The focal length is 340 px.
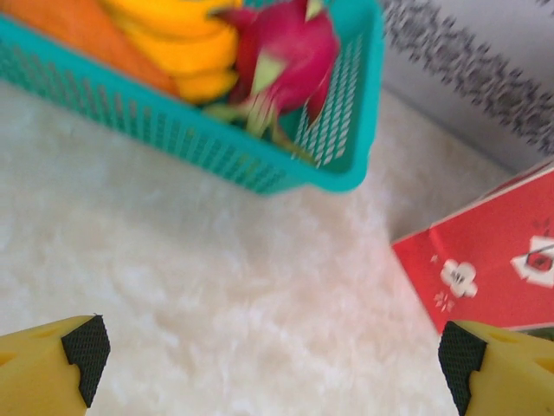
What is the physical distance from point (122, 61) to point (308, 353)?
0.27 m

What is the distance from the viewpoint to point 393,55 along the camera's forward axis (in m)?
0.48

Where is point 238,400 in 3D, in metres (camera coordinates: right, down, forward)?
(-0.025, 0.144, 0.257)

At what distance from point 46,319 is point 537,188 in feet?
1.18

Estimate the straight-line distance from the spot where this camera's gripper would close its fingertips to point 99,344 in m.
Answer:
0.05

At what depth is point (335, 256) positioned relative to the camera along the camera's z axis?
34.3cm

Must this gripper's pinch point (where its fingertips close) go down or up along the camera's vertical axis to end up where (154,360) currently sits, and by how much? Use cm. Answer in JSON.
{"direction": "down", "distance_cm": 7.4}

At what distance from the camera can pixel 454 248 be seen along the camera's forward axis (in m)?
0.31

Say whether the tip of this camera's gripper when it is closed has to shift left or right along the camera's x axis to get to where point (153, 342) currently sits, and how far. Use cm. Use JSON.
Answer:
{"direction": "left", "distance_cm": 8.7}

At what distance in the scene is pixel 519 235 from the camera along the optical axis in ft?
0.87

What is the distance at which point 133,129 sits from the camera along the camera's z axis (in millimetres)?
279

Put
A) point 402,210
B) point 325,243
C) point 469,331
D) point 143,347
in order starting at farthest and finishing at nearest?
point 402,210 → point 325,243 → point 143,347 → point 469,331

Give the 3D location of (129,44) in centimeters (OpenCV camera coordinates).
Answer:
(-10.0, -11.7, 23.8)

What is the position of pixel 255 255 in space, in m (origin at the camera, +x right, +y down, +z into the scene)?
(-0.014, 0.040, 0.308)

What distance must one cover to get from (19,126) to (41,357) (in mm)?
267

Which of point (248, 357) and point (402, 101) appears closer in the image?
point (248, 357)

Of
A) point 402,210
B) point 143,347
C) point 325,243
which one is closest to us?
point 143,347

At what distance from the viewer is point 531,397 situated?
0.06 meters

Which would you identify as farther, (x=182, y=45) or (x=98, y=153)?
(x=182, y=45)

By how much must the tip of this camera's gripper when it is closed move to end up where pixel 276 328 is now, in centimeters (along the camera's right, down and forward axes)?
(0.4, 6.6, 19.7)

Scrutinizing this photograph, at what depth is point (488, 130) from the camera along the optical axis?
53.5 centimetres

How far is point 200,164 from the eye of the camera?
0.988 ft

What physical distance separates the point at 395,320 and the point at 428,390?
0.07 meters

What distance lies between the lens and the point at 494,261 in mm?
286

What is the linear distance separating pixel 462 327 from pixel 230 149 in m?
0.20

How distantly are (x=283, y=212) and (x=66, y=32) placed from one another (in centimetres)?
22.2
